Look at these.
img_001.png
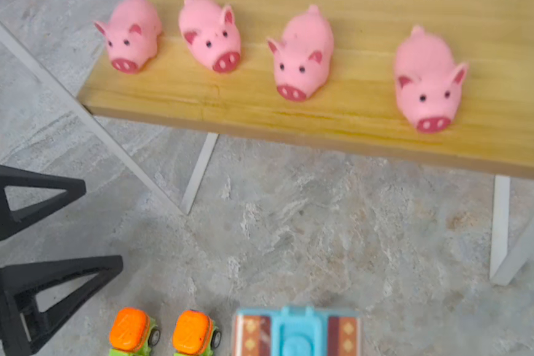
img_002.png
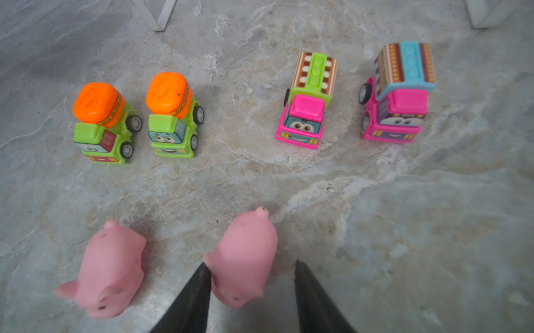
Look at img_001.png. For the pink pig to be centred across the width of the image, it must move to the left.
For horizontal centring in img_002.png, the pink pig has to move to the right.
